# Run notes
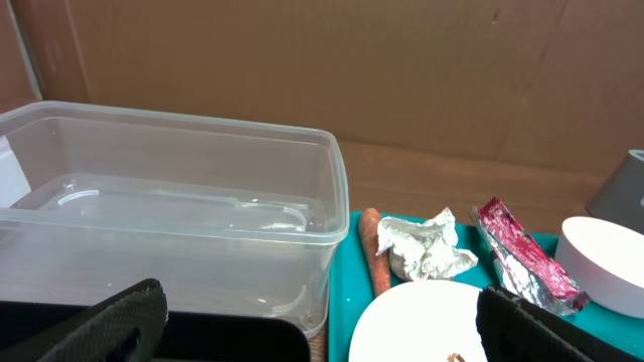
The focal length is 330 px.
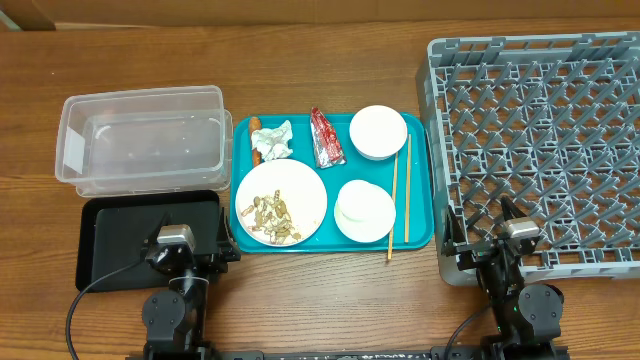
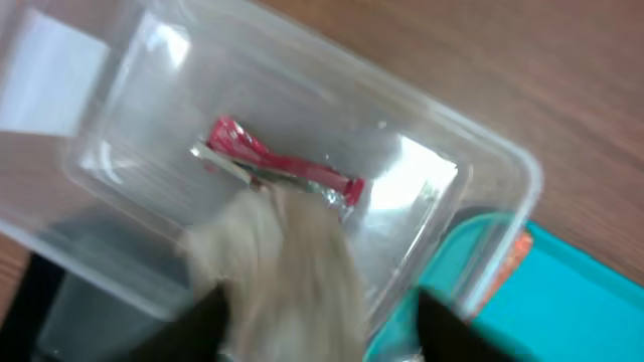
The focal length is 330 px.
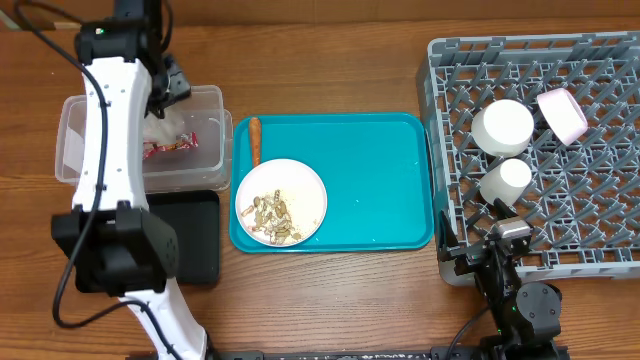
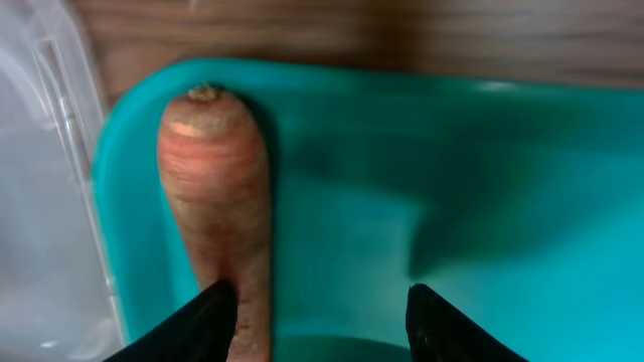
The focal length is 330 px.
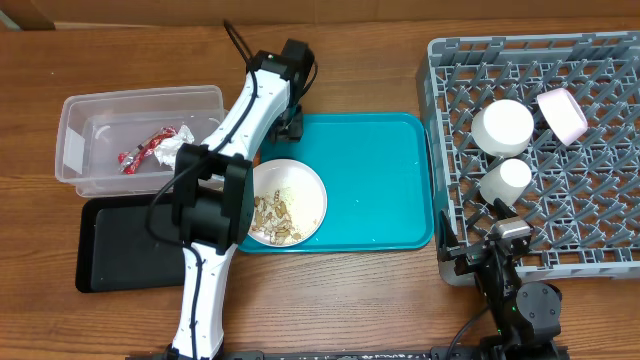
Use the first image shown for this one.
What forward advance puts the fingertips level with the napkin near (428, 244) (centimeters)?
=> Around 18.5 cm.
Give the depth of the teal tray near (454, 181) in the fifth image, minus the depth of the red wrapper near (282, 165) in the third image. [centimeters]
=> -18.9 cm.
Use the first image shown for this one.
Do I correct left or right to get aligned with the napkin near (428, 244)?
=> Right.
